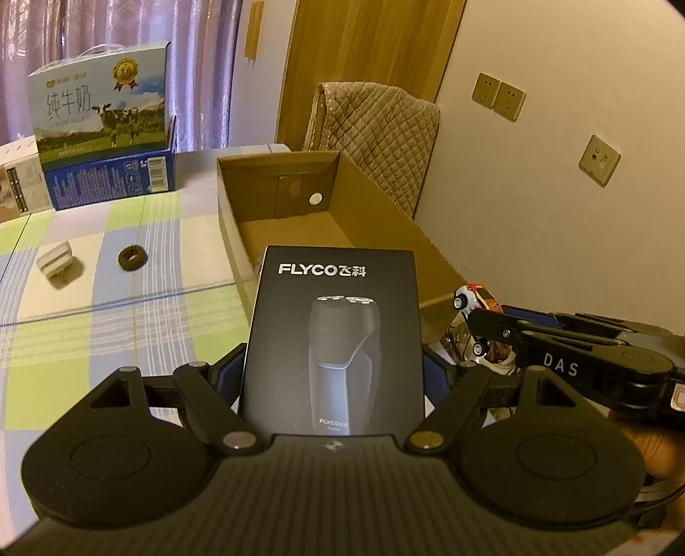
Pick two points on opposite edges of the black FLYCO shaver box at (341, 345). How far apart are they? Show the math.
Physical span ≈ 7.5 cm
Edge pixels: (249, 342), (420, 348)
Apparent span = √((420 - 249)² + (348 - 342)²) = 171 px
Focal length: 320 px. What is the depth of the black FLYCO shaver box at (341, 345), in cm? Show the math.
Distance from the camera = focal length × physical span / apparent span = 320 × 7.5 / 171 = 14.0 cm
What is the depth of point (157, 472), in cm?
4.5
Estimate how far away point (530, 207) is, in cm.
69.6
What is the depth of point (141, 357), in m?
0.33
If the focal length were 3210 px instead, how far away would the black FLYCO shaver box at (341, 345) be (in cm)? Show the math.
Distance from the camera = focal length × physical span / apparent span = 3210 × 7.5 / 171 = 140.8 cm
